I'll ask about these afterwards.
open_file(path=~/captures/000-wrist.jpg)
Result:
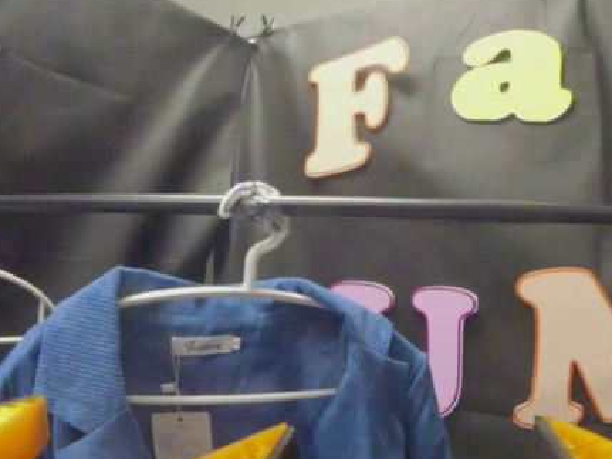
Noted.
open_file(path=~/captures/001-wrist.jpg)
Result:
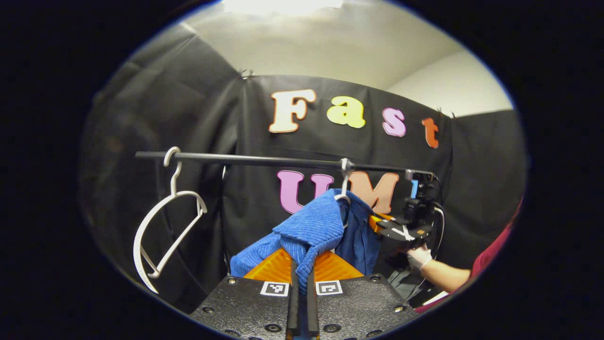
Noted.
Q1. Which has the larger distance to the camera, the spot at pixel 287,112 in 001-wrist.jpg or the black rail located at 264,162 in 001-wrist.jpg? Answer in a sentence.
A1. Between the spot at pixel 287,112 in 001-wrist.jpg and the black rail located at 264,162 in 001-wrist.jpg, the greater distance from the camera belongs to the spot at pixel 287,112 in 001-wrist.jpg.

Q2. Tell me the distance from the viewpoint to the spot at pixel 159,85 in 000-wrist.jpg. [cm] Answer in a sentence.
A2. The z-distance from the camera to the spot at pixel 159,85 in 000-wrist.jpg is 104.7 cm.

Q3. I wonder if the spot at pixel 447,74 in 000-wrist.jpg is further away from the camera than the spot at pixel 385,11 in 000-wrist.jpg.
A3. no

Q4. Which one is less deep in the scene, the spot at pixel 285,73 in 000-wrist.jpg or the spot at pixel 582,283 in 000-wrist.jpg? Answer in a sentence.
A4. Looking at the spot at pixel 285,73 in 000-wrist.jpg and the spot at pixel 582,283 in 000-wrist.jpg, the camera sits closer to the spot at pixel 582,283 in 000-wrist.jpg.

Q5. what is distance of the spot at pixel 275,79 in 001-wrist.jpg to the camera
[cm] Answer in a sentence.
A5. Seen from the camera, the spot at pixel 275,79 in 001-wrist.jpg lies at a depth of 78.7 cm.

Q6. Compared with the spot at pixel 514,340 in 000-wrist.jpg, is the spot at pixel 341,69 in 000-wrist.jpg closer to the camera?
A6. no

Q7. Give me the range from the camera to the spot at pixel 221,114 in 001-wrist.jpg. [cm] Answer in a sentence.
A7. In camera coordinates, the spot at pixel 221,114 in 001-wrist.jpg has a depth of 66.4 cm.

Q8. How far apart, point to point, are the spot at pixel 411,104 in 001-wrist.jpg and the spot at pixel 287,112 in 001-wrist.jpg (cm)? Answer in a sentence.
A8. In the real scene, the spot at pixel 411,104 in 001-wrist.jpg and the spot at pixel 287,112 in 001-wrist.jpg are separated by 94.9 cm, point to point.

